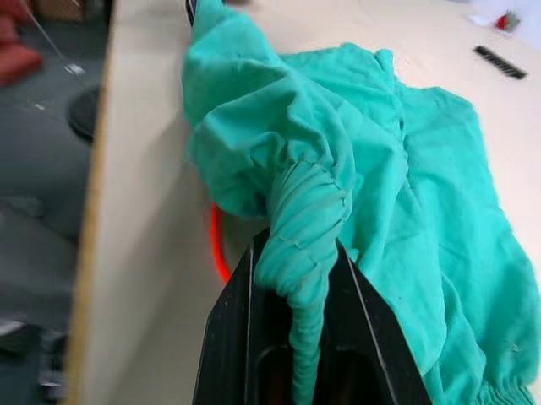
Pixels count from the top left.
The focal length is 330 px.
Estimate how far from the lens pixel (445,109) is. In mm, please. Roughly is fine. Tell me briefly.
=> 322 millimetres or so.
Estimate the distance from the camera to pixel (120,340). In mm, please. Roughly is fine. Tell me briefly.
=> About 158 millimetres.
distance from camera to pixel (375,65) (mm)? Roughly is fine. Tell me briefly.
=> 301 millimetres, roughly.
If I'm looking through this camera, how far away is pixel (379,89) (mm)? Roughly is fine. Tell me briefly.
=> Close to 283 millimetres.
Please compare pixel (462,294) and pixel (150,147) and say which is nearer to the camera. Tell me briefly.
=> Pixel (462,294), I think.
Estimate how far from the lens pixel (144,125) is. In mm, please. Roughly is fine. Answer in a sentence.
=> Its depth is about 266 millimetres.
